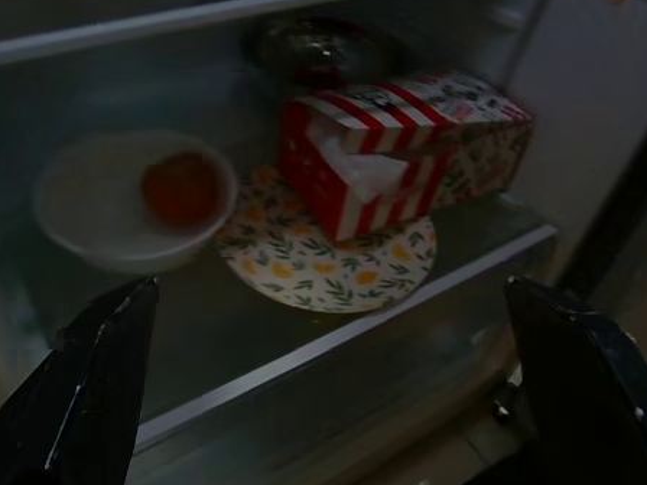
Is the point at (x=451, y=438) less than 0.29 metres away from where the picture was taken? Nope
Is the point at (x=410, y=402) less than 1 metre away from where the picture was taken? Yep
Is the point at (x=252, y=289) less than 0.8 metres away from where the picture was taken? Yep
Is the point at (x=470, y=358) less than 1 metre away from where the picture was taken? Yep
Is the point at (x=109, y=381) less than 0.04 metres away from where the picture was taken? Nope
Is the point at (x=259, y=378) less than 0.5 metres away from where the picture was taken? Yep
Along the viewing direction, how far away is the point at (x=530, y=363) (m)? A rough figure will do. ~0.10 metres
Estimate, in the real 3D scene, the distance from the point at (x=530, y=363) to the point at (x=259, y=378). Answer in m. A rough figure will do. ~0.33 metres
